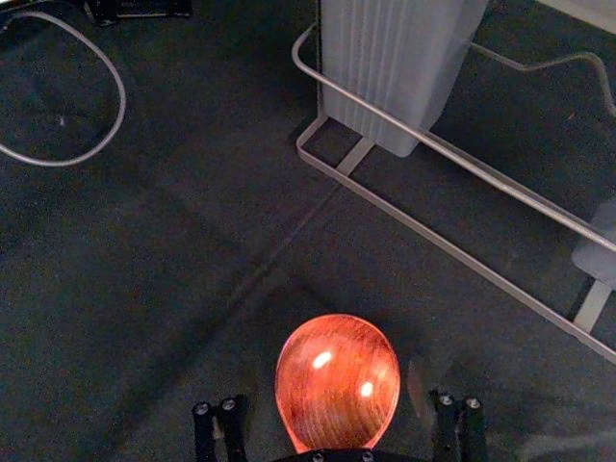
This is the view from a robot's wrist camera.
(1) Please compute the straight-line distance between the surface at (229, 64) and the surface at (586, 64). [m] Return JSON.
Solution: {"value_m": 0.277}
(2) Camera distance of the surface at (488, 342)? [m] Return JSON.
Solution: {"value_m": 0.217}
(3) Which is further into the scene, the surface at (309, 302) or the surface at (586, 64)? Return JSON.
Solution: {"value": "surface at (586, 64)"}
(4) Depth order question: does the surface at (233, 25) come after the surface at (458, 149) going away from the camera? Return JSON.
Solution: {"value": true}
